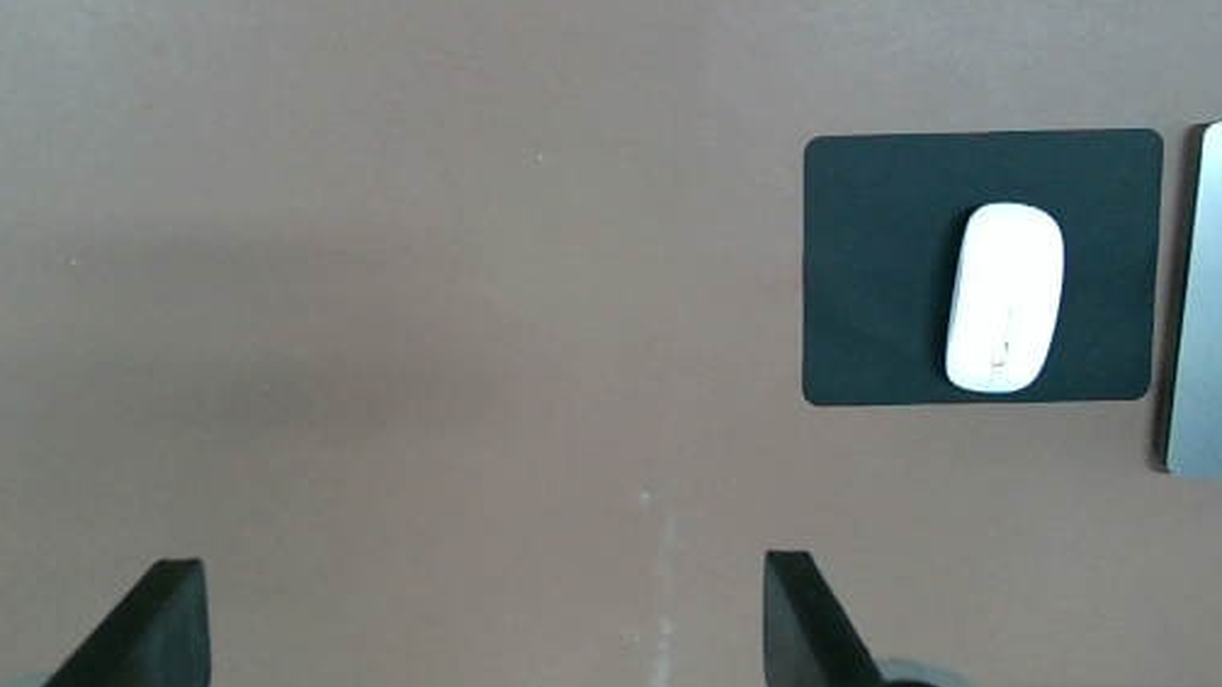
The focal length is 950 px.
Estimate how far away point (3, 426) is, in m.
0.588
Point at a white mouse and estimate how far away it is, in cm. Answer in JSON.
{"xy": [1014, 248], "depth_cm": 53.4}
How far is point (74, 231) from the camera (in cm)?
57.1
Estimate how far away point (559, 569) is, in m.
0.587
